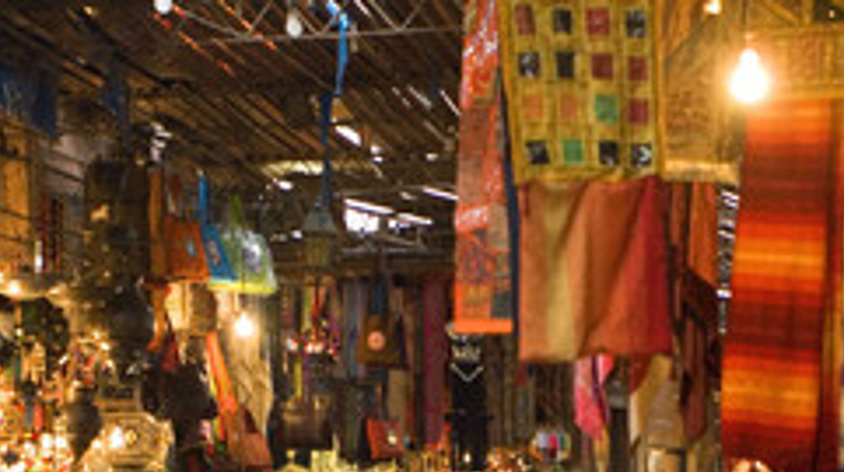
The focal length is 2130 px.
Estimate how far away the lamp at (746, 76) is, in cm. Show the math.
Opposite edges: (749, 46), (749, 106)
Actual size ≈ 14.1 cm
Size in pixels = 106 - 46 = 60 px
Depth = focal length · actual size / size in pixels = 2130 · 14.1 / 60 = 500.6 cm
